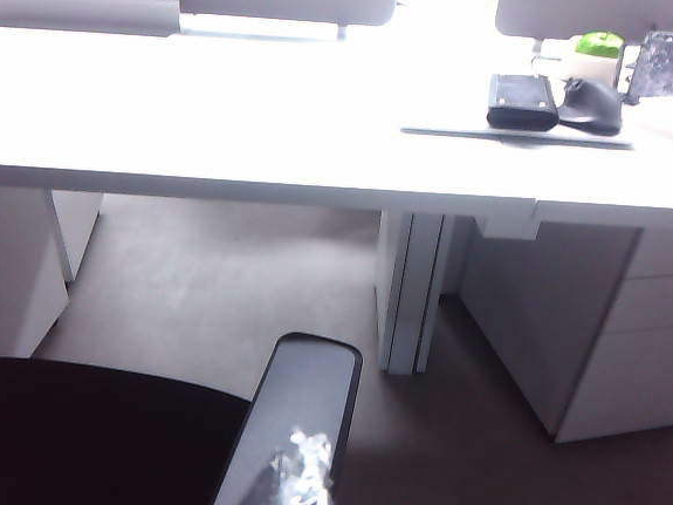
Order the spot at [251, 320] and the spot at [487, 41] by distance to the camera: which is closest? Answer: The spot at [487, 41], it seems.
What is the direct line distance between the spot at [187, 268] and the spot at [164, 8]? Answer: I'd say 2.9 feet.
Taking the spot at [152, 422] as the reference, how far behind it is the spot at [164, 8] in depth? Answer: That's about 1.5 feet.
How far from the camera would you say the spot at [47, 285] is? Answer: 4.6 feet or so.
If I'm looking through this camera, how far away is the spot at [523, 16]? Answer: Somewhere near 3.7 feet.
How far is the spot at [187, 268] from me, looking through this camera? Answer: It's about 5.8 feet away.
